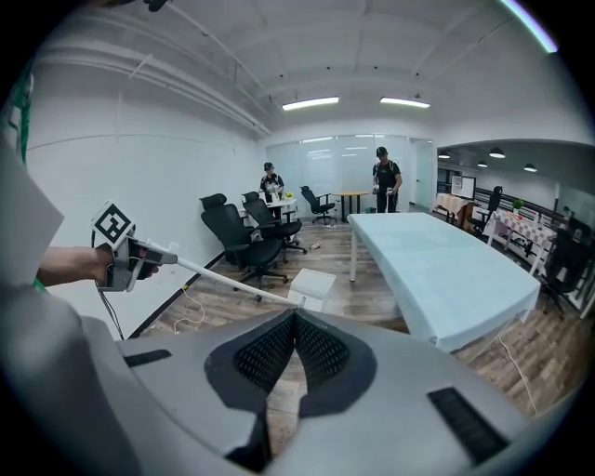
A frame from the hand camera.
What's the depth of the spot at pixel (427, 229) in this frame? About 0.8 metres.
How far off is the spot at pixel (254, 276) from whoever took this picture? About 1.6 metres.
How far does the spot at pixel (282, 170) lie from the point of view of this shot? About 3.9 metres.
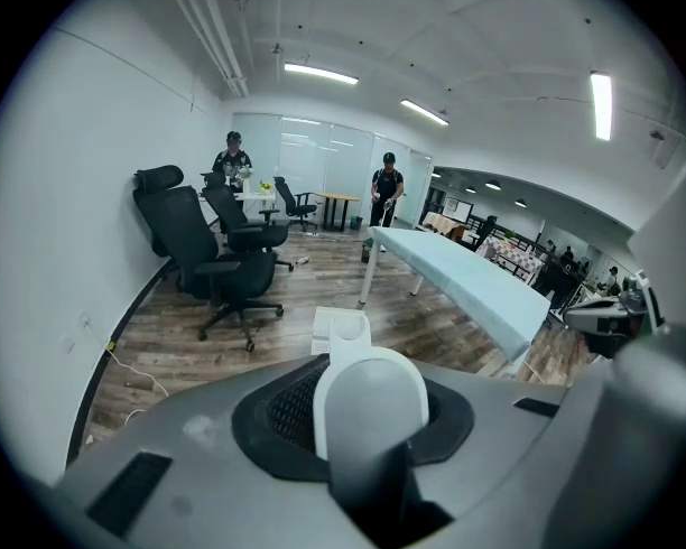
What's the depth of the spot at pixel (410, 346) in this frame? About 1.3 metres.
How far off is the spot at pixel (487, 143) from whoever took this picture? About 2.6 metres.
How far does the spot at pixel (336, 285) lie from the point of view of this shot? About 1.9 metres.
